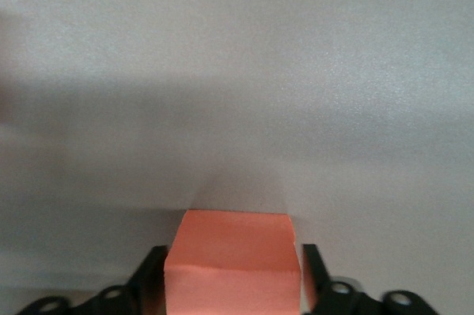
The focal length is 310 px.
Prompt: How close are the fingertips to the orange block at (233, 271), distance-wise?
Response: 32 mm from the fingertips.

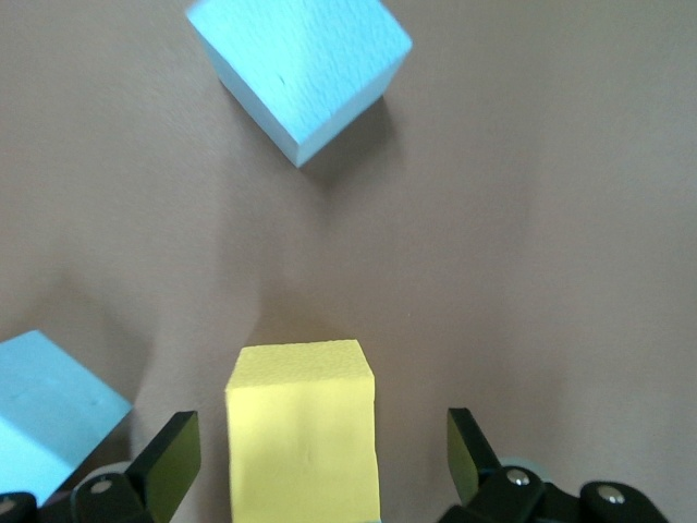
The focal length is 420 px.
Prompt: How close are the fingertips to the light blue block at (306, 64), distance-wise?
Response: 133 mm from the fingertips.

